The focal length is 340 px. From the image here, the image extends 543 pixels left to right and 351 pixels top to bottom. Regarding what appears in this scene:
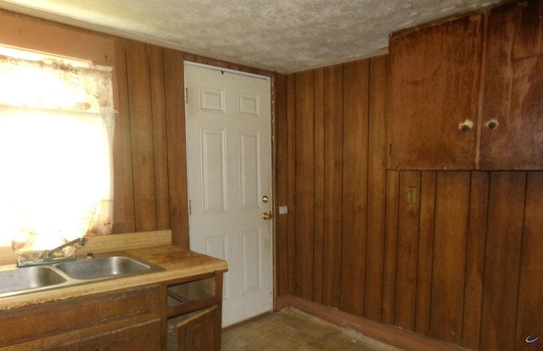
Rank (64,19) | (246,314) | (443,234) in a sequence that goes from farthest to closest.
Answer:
(246,314) → (443,234) → (64,19)

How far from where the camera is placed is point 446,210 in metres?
2.26

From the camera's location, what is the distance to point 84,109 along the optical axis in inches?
77.9

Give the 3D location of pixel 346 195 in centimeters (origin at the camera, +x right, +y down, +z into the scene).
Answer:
(62, 16, 278)

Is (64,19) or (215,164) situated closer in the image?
(64,19)

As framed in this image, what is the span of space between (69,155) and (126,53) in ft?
2.42

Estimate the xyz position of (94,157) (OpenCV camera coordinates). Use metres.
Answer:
(-1.06, -0.11, 2.02)

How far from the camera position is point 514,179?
198cm

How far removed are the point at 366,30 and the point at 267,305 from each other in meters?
2.41

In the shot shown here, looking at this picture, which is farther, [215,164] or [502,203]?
[215,164]

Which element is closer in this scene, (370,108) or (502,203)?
(502,203)

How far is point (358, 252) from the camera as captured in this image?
272cm

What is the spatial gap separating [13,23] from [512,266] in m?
3.10

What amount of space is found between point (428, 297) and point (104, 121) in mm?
2449

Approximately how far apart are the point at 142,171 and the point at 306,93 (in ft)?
5.16

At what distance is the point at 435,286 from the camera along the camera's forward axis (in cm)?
232

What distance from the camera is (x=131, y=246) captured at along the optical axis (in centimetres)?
215

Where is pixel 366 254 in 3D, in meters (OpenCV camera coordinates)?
(0.76, 0.63, 2.67)

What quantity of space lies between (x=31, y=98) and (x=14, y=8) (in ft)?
1.54

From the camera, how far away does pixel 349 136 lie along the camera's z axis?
8.97 feet

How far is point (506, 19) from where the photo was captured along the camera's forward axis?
1.64 m

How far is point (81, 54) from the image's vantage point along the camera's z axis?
78.2 inches

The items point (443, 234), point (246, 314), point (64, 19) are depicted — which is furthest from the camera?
point (246, 314)
